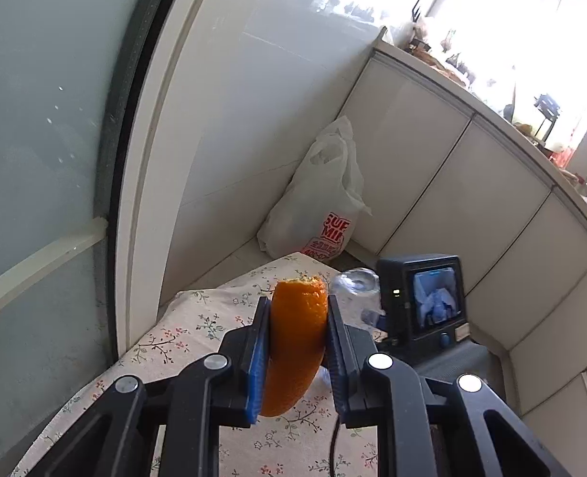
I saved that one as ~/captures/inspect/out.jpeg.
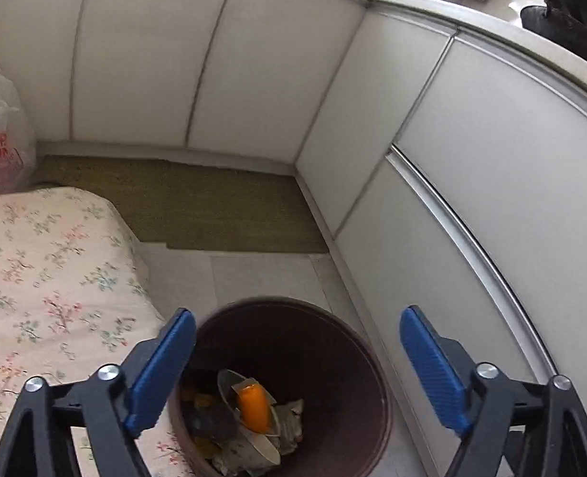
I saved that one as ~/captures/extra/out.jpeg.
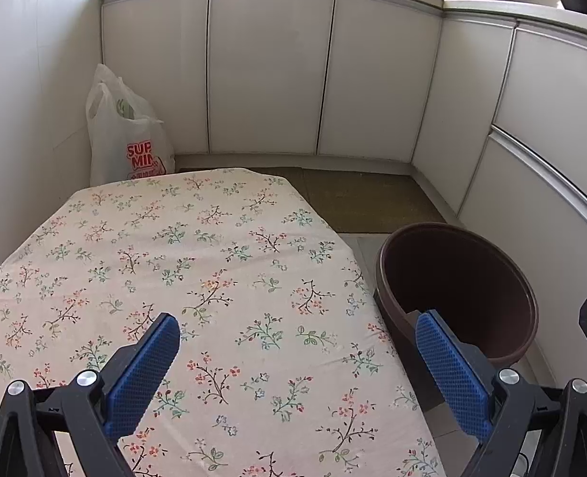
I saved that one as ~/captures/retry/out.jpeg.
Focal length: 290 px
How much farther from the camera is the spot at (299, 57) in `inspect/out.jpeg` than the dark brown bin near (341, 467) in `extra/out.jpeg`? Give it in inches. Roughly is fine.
8 in

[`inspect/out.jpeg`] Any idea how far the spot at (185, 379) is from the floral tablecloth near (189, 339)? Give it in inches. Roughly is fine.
12 in

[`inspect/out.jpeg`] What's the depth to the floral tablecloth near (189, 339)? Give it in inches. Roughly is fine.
13 in

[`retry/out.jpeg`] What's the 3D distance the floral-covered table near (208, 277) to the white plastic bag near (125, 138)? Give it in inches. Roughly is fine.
26 in

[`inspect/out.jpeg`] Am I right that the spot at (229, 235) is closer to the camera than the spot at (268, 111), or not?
no

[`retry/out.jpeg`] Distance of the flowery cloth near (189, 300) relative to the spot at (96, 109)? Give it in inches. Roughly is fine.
30 in

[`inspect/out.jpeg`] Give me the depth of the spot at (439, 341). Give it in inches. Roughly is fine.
7 in

